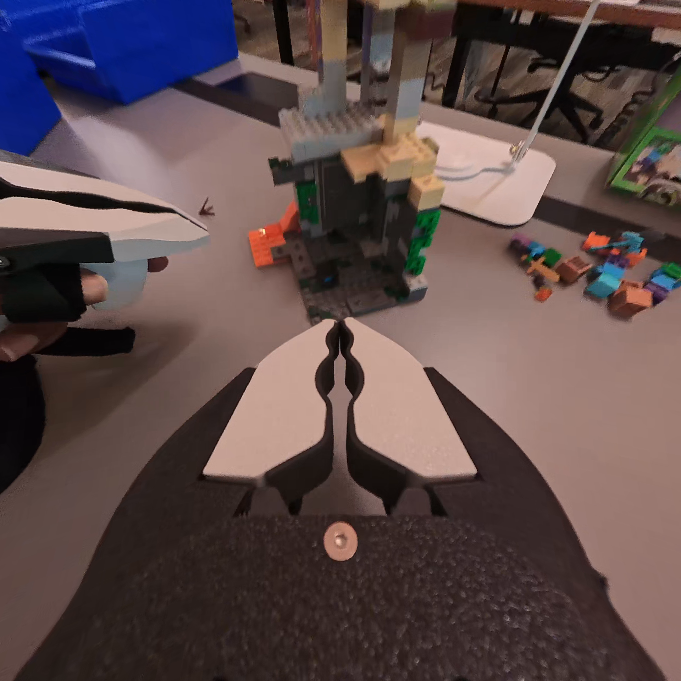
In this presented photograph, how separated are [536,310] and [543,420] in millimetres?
93

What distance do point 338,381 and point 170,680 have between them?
167 millimetres

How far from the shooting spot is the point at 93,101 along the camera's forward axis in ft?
1.510

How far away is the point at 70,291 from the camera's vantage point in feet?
0.446

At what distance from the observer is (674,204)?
29.7cm

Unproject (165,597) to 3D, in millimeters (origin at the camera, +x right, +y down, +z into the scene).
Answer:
(-26, 39, 43)

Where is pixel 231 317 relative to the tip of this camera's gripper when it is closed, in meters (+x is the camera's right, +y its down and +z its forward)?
(-0.089, -0.010, 0.088)

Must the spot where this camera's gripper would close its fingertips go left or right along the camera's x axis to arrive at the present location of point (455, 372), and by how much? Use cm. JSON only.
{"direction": "right", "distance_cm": 8.2}

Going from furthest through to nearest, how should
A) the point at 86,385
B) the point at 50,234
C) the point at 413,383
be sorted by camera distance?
1. the point at 86,385
2. the point at 50,234
3. the point at 413,383

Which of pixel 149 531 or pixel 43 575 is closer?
pixel 149 531

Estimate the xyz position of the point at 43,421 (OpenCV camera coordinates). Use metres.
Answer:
(-0.195, 0.053, 0.187)

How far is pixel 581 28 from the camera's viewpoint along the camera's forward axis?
0.736 ft

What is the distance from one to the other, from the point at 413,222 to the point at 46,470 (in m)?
0.278

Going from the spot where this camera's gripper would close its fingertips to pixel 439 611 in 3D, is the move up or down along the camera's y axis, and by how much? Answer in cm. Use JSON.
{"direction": "down", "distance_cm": 4.8}

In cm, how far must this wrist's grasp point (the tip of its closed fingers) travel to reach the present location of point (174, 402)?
13.4

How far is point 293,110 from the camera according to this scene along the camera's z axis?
211 millimetres

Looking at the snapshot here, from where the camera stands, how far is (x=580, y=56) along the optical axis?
1.238 metres

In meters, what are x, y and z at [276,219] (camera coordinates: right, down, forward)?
(-0.066, -0.127, 0.298)

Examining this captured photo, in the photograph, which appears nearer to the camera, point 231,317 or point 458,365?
point 458,365

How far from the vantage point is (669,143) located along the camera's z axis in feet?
0.894

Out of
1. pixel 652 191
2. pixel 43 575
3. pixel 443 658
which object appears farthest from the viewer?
pixel 652 191

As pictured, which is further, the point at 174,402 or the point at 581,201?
the point at 581,201

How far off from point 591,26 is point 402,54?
1776 mm

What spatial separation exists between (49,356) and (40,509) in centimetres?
11.0

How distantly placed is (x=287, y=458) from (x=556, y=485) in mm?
179

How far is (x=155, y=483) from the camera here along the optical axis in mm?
62

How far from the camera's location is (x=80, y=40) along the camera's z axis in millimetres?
501
